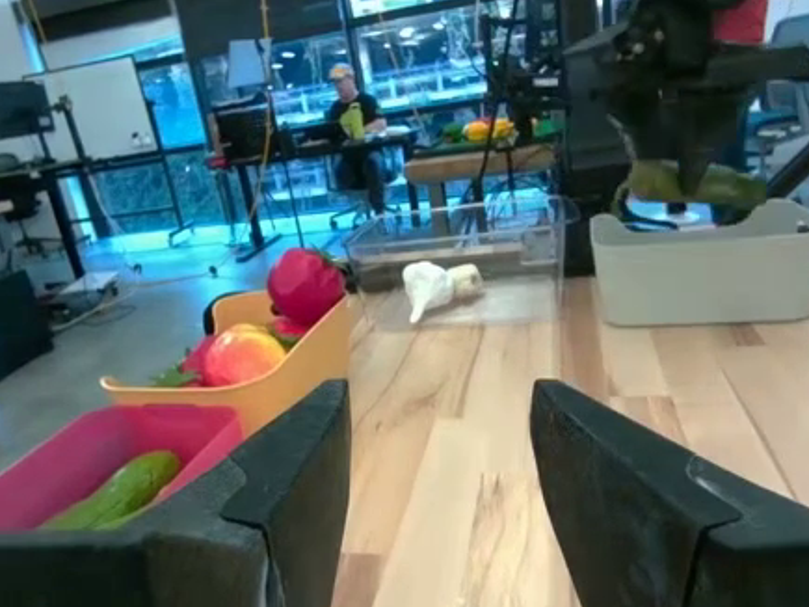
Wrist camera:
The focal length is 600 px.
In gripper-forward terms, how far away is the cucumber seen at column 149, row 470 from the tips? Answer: 231 mm
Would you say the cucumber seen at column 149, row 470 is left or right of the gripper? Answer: left
